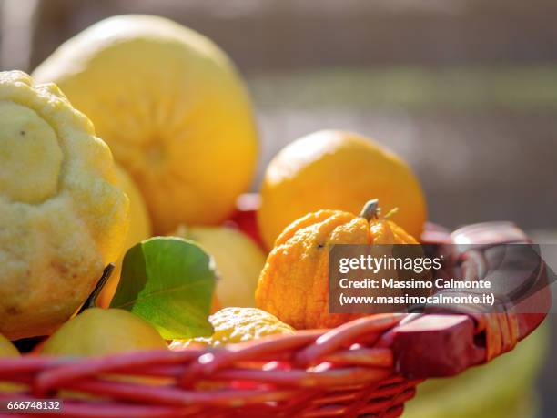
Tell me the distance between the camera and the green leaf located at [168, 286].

18.3 inches

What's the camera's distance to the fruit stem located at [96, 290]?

18.8 inches

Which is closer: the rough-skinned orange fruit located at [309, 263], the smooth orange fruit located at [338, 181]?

the rough-skinned orange fruit

